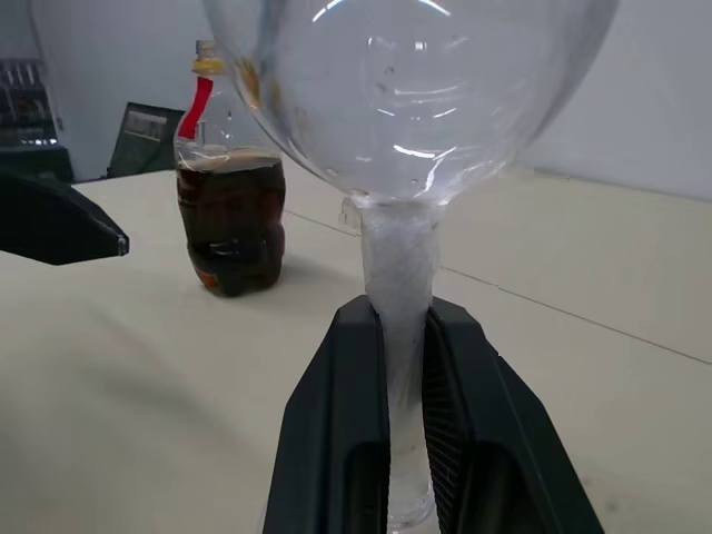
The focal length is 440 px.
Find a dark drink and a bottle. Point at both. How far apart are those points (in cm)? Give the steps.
Dark drink: pixel (230, 199), depth: about 26.6 cm
Bottle: pixel (228, 164), depth: about 26.0 cm
Offset in the image plane: about 2.0 cm
Depth offset = 26.6 - 26.0 = 0.6 cm
Distance = sqrt(offset in the image plane^2 + depth offset^2) = sqrt(2.0^2 + 0.6^2) = 2.1 cm
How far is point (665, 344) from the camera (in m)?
0.245
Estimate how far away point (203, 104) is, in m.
0.255
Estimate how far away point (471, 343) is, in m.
0.074
